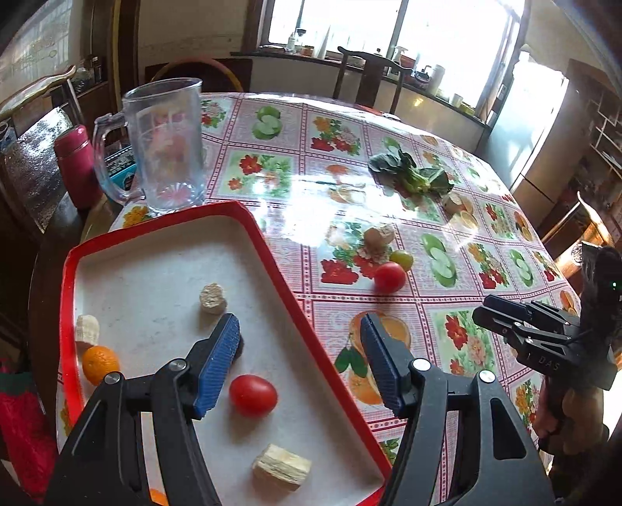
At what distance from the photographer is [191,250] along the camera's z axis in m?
0.224

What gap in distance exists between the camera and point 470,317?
232 mm

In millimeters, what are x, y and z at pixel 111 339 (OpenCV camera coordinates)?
(-164, 73, 153)

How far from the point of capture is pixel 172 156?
0.198 meters

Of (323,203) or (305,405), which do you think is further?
(323,203)

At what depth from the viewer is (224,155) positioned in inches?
12.86

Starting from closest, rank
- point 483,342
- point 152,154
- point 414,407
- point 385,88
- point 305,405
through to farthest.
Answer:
1. point 414,407
2. point 305,405
3. point 152,154
4. point 483,342
5. point 385,88

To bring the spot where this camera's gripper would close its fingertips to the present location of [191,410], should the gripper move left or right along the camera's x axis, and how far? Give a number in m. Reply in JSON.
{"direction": "left", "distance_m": 0.033}

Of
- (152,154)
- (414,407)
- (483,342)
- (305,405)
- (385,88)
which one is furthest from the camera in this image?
(385,88)

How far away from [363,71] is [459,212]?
1.207m

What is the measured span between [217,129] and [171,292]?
272 mm

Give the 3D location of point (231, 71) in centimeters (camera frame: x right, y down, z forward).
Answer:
(-43.4, -117.7, 116.0)

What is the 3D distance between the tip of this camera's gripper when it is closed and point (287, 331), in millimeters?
66

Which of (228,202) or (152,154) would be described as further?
(228,202)

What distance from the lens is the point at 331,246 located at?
263 mm

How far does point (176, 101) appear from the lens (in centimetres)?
15.7

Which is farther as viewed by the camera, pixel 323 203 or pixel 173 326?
pixel 323 203

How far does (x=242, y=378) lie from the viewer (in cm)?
14.3

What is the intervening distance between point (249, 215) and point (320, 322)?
0.122 m

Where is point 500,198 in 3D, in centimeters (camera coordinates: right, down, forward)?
(50.0, -14.0, 42.3)

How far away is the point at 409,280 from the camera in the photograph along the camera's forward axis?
0.831ft

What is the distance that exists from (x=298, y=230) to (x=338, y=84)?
4.283 feet

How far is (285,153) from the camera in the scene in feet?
1.150

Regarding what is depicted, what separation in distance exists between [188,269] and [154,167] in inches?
4.31

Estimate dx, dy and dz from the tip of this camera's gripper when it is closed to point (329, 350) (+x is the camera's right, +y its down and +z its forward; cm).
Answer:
(2.6, 4.6, 6.0)

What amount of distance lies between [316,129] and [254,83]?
125.6 centimetres

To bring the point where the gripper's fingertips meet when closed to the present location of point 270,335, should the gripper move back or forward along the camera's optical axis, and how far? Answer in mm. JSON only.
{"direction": "forward", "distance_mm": 58}
